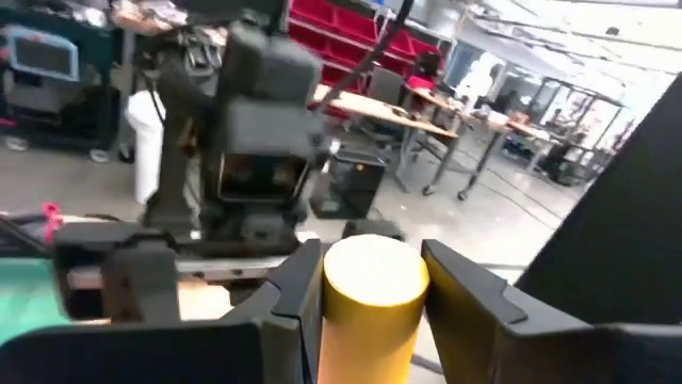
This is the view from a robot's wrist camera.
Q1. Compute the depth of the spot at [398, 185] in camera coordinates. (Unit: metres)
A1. The spot at [398, 185] sits about 4.042 metres away.

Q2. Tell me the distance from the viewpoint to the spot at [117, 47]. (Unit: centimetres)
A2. The spot at [117, 47] sits about 231.3 centimetres away.

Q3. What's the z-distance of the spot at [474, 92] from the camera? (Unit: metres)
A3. Around 3.597 metres.

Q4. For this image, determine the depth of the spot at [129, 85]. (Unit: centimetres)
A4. I'd say 254.4 centimetres.

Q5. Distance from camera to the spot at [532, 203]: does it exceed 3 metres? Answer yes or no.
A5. yes

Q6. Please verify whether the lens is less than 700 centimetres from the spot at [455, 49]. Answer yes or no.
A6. yes

